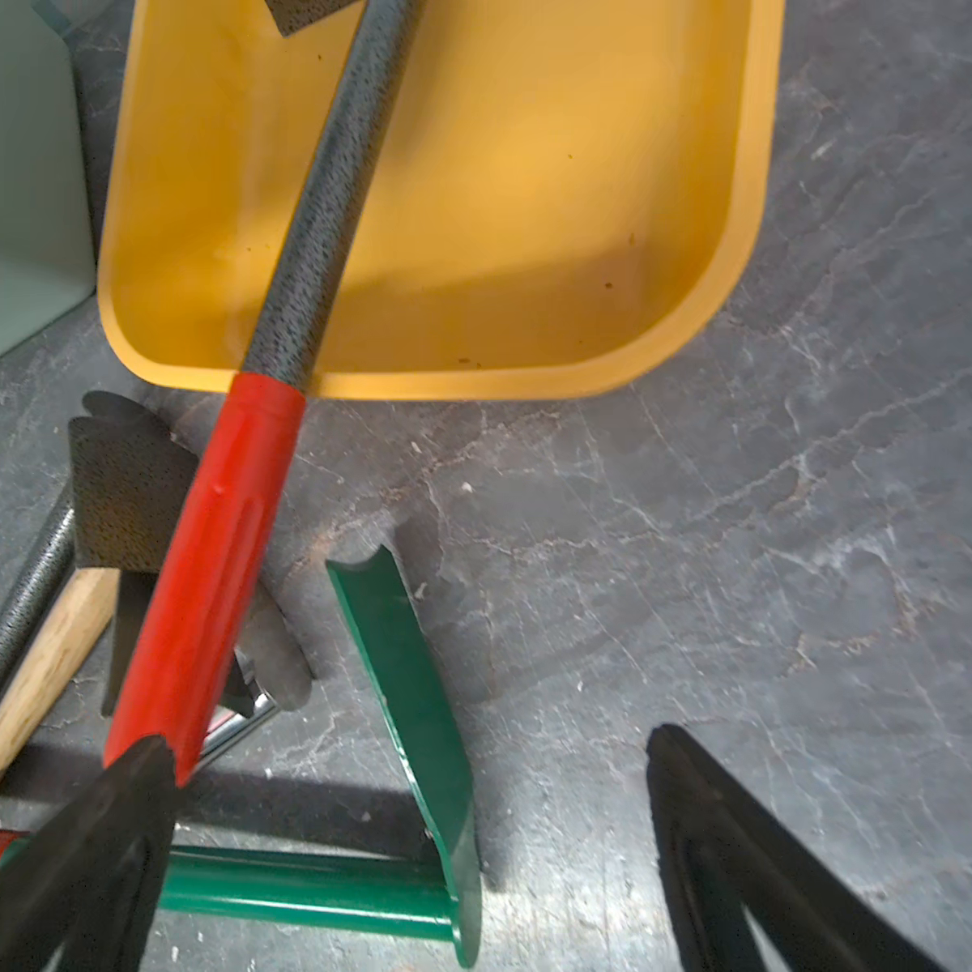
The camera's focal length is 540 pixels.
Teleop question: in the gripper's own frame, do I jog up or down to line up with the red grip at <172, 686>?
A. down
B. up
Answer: A
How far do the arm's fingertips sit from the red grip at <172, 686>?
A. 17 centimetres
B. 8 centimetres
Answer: B
